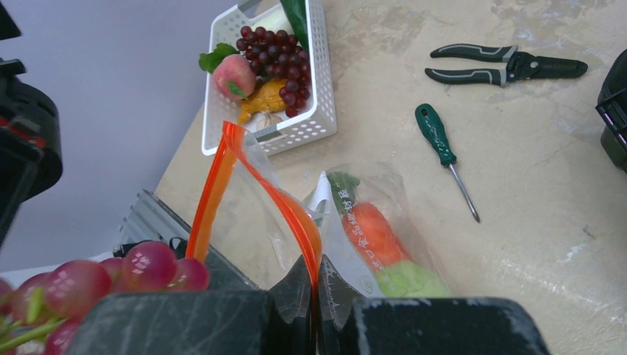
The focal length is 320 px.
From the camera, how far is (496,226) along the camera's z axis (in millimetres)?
350

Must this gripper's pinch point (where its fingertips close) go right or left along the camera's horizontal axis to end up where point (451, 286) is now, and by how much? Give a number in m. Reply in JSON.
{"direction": "right", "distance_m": 0.149}

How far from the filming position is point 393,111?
1.496 feet

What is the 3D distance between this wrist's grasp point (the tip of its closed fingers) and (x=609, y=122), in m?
0.253

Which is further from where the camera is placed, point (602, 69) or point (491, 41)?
point (491, 41)

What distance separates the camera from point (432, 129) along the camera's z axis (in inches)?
15.59

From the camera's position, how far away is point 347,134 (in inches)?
19.00

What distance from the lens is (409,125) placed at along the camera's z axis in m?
0.437

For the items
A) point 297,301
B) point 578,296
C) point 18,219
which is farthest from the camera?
point 18,219

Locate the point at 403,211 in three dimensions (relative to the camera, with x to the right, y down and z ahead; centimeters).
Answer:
(10.4, 3.7, 39.5)

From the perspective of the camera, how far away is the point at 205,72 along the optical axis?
2.268 feet

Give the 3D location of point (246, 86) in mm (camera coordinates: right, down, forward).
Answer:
(-121, -159, 536)

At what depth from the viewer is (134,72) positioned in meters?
0.590

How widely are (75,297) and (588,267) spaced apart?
1.289 ft

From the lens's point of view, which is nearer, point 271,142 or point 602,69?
point 602,69

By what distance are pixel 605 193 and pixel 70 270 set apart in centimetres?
41.9

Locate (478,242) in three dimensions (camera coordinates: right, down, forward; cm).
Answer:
(17.7, 6.7, 35.4)

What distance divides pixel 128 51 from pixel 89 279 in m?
0.599

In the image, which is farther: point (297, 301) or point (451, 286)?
point (451, 286)

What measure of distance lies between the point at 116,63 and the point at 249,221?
1.217 feet

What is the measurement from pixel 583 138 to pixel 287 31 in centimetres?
46.4

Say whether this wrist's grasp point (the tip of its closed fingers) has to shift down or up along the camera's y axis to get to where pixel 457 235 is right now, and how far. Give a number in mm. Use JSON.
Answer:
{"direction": "down", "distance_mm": 26}

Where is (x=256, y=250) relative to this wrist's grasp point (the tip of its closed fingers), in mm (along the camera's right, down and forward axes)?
(-95, 72, 355)

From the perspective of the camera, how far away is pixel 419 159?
0.416 m

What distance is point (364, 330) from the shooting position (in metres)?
0.033

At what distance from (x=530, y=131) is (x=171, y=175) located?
62.9 cm

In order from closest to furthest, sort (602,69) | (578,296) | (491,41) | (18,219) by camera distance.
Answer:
(578,296) → (602,69) → (491,41) → (18,219)
